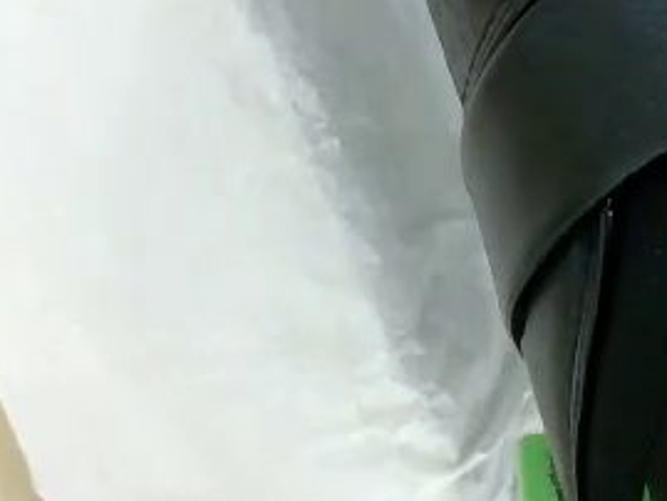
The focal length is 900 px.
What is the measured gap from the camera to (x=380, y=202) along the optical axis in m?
0.190

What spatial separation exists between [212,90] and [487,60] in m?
0.102

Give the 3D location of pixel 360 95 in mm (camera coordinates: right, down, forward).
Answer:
(5, -32, 182)

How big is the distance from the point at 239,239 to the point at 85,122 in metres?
0.056

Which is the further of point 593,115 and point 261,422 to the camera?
point 261,422

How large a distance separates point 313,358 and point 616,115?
139 millimetres

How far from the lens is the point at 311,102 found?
7.18 inches

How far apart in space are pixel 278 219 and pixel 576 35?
11.6 centimetres

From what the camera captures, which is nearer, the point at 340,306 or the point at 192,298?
the point at 340,306

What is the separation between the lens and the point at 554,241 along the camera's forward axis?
8.7cm

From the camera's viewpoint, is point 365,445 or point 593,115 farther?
point 365,445

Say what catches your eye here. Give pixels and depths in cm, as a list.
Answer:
- tissue (130,137): 21.7 cm

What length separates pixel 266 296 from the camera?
212 mm

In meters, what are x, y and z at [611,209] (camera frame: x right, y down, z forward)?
(0.026, -0.004, 0.082)

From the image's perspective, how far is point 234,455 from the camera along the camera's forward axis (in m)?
0.258

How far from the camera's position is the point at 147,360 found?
0.265m

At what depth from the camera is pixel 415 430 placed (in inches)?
8.24

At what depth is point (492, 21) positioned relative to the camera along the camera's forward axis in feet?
0.328
